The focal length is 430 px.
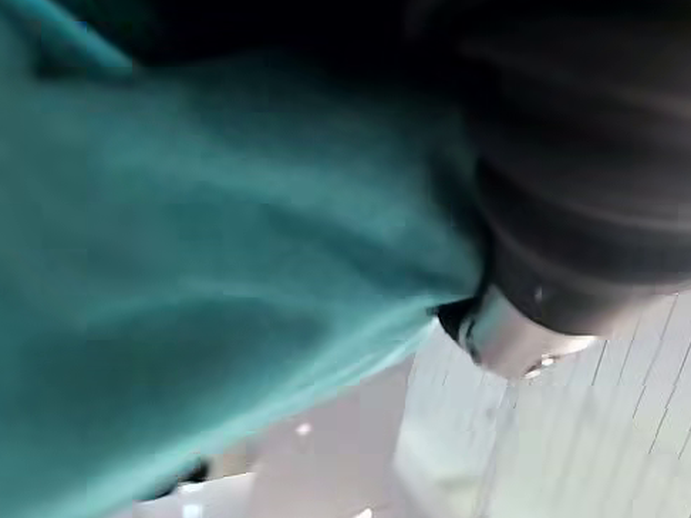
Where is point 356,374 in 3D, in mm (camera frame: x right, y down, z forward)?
(3, 31, 114)

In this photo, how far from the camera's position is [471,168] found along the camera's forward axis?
7.9 centimetres

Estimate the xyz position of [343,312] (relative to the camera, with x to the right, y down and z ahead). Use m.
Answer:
(0.000, 0.010, 0.078)

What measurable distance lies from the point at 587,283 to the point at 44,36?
0.317 feet

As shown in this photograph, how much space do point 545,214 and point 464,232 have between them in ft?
0.05

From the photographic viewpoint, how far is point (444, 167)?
7.9 centimetres

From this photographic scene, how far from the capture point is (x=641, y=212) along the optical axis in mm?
58

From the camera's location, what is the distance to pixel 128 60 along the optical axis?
74 mm

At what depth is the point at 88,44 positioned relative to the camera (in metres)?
0.07

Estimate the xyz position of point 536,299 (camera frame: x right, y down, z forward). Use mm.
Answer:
(35, 7, 75)

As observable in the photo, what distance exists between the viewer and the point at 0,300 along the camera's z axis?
72mm

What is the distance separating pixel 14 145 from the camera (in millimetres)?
69

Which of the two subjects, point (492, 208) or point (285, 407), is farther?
point (285, 407)

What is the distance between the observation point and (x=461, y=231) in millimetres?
78

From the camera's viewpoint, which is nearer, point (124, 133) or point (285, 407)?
point (124, 133)

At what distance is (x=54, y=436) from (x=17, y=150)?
51mm

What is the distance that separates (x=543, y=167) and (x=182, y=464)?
94 mm

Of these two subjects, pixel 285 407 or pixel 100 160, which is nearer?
pixel 100 160

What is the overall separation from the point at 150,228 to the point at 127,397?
0.03 metres

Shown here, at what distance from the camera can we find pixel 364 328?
0.270 ft

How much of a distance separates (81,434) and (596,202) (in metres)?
0.10
